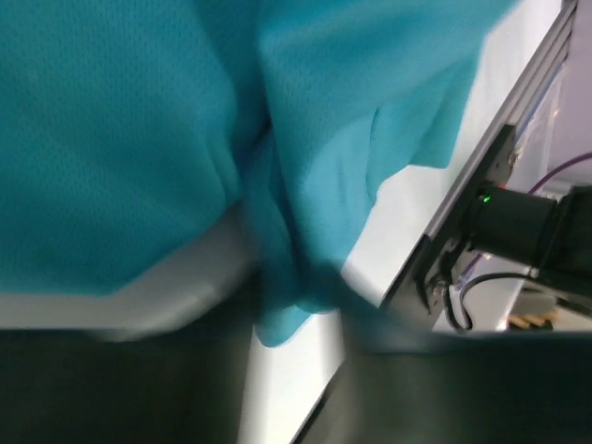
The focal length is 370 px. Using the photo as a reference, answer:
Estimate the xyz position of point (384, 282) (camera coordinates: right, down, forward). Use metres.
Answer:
(0.064, 0.044, 0.264)

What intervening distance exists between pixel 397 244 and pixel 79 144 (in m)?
0.218

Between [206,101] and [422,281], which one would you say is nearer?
[206,101]

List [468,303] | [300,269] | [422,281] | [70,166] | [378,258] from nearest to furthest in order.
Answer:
[70,166] → [300,269] → [378,258] → [422,281] → [468,303]

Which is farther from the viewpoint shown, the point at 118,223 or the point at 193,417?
the point at 118,223

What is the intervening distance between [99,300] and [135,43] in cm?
7.5

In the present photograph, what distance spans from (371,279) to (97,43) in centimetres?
20.6

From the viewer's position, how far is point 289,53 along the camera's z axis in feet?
0.322

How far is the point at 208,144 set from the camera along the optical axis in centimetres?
10.7

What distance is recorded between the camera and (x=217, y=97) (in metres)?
0.104

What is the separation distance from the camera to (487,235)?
1.050 ft

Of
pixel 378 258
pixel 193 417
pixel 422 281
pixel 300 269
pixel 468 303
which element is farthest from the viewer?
pixel 468 303

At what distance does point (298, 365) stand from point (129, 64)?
17.7 cm

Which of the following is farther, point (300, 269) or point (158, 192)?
point (300, 269)

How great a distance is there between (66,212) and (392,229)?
0.202 m

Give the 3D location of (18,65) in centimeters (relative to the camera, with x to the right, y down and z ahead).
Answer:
(-5.9, -3.3, 7.8)

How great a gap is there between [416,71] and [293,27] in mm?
47

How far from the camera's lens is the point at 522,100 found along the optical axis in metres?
0.385

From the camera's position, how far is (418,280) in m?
0.301

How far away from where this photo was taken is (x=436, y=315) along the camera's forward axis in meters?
0.346

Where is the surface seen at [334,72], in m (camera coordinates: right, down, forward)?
(0.011, -0.043, 0.104)

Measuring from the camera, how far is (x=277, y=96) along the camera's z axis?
4.00 inches

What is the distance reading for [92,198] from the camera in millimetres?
95
